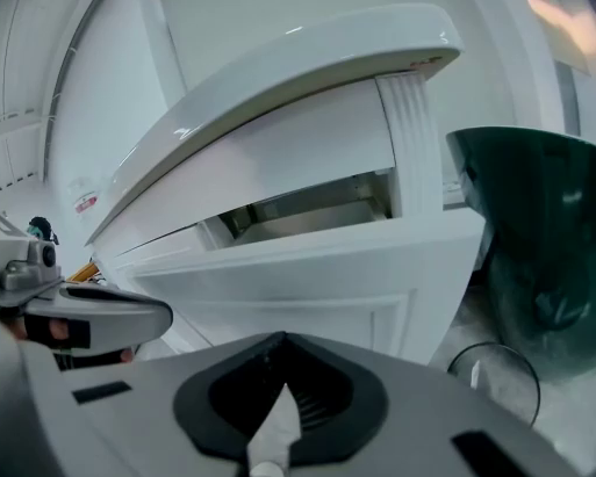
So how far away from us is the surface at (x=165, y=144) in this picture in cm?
16.1cm
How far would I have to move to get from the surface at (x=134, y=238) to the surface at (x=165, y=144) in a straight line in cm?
29.7cm
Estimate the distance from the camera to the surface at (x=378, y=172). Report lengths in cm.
17.2cm
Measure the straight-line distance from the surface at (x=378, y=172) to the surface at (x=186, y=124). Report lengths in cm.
20.5cm
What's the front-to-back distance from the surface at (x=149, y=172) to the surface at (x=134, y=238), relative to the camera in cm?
13.3cm
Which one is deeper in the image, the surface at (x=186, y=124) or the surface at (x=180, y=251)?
the surface at (x=180, y=251)
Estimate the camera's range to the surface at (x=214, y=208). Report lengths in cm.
23.1cm
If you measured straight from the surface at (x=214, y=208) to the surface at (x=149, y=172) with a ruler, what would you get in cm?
10.4cm
